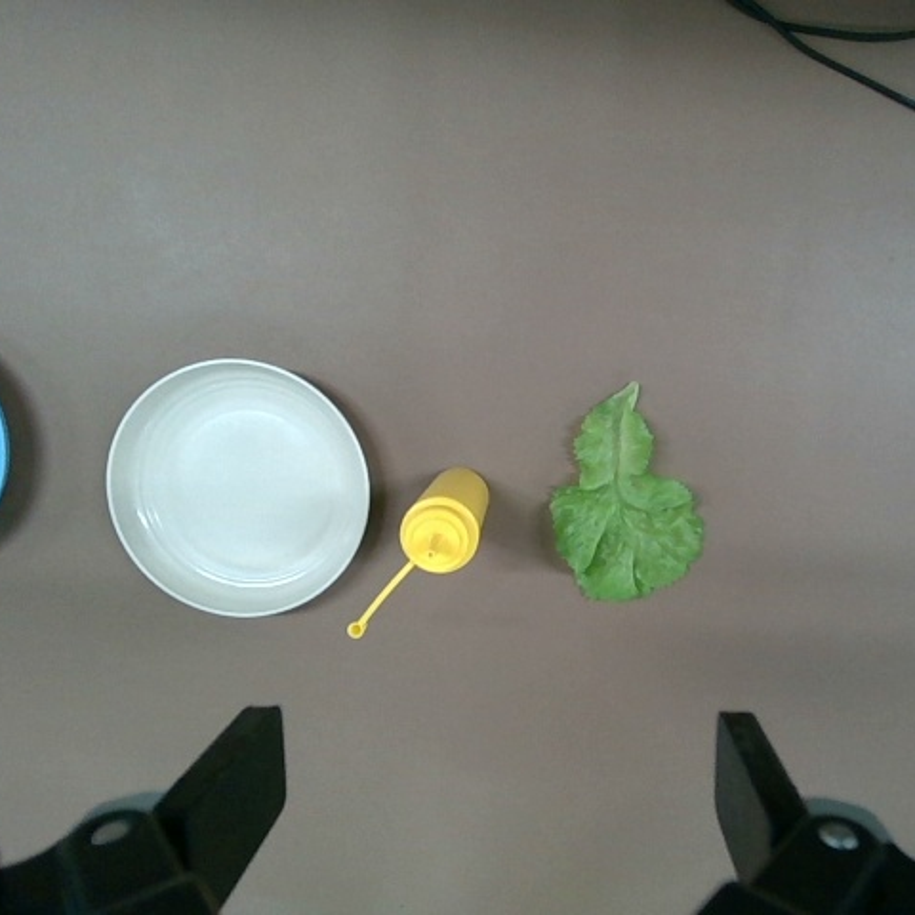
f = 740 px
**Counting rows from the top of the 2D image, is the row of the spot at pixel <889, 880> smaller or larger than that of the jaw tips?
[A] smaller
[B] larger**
[B] larger

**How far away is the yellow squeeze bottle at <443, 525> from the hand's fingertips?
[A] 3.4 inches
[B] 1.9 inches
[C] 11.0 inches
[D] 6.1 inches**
[C] 11.0 inches

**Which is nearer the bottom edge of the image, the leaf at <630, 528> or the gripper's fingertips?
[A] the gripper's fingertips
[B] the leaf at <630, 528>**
[A] the gripper's fingertips

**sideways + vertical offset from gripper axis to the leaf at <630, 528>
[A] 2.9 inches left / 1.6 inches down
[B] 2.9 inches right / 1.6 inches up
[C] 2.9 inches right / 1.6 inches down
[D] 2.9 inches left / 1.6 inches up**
[C] 2.9 inches right / 1.6 inches down

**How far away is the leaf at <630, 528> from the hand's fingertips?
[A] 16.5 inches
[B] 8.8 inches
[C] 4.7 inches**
[A] 16.5 inches

